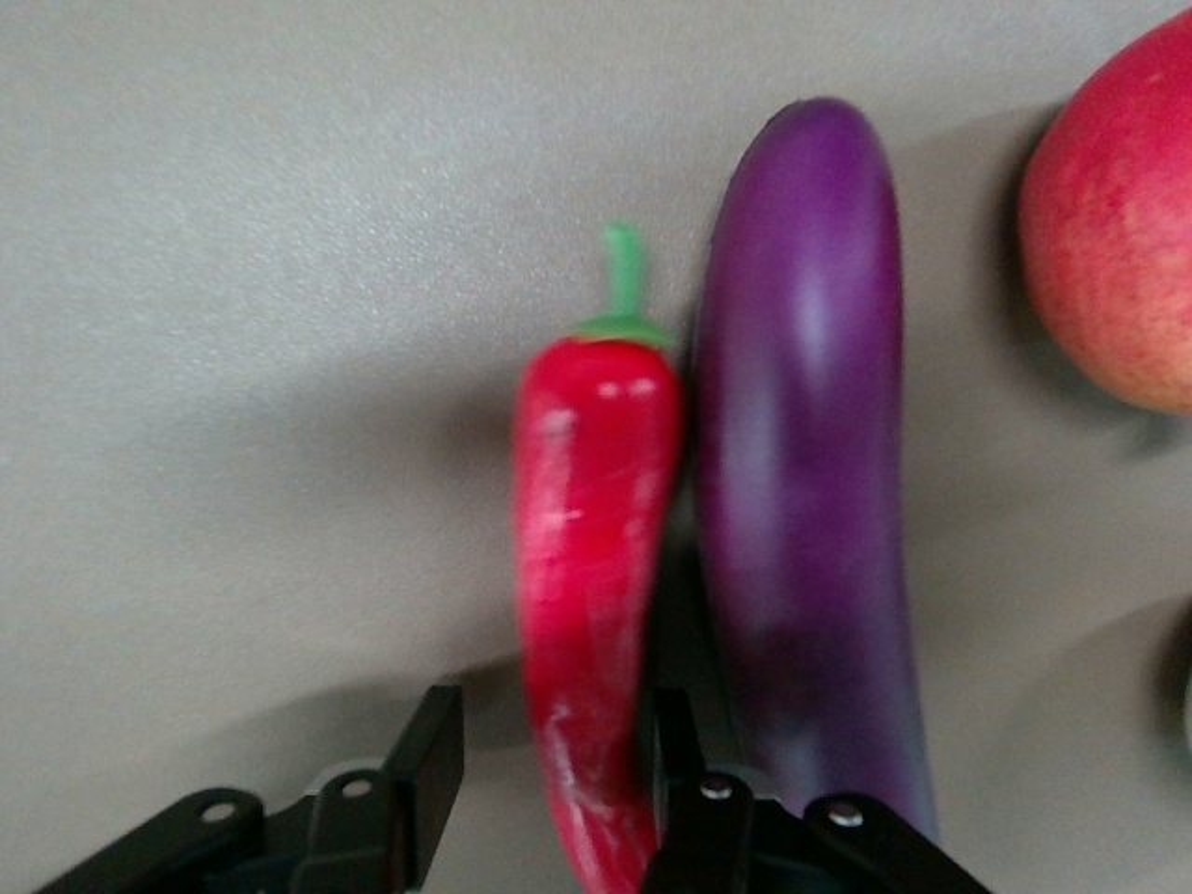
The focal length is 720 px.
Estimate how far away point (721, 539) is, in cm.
13.4
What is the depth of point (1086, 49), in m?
0.159
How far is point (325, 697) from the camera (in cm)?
15.5
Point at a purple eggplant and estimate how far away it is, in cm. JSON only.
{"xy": [811, 468], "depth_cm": 12.5}
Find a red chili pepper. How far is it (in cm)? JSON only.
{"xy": [591, 595], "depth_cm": 12.9}
